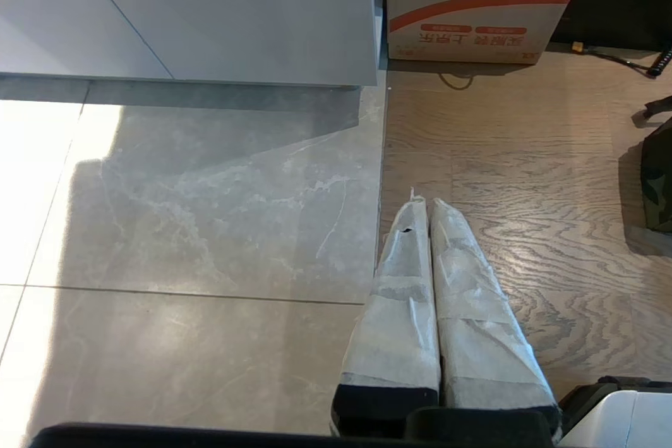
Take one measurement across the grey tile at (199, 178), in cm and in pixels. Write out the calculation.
Real size ≈ 60.0 cm
Opposite edges: (66, 171), (378, 188)
Size in pixels = √((378 − 66)² + (188 − 171)²) = 312 px
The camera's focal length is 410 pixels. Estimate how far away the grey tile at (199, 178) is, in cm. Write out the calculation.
Depth = focal length × real size / size in pixels = 410 × 60.0 / 312 = 78.8 cm
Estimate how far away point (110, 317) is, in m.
0.685
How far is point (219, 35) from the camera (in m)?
0.587
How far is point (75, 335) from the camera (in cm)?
67.9
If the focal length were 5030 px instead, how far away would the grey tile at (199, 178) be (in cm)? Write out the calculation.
Depth = focal length × real size / size in pixels = 5030 × 60.0 / 312 = 967.3 cm
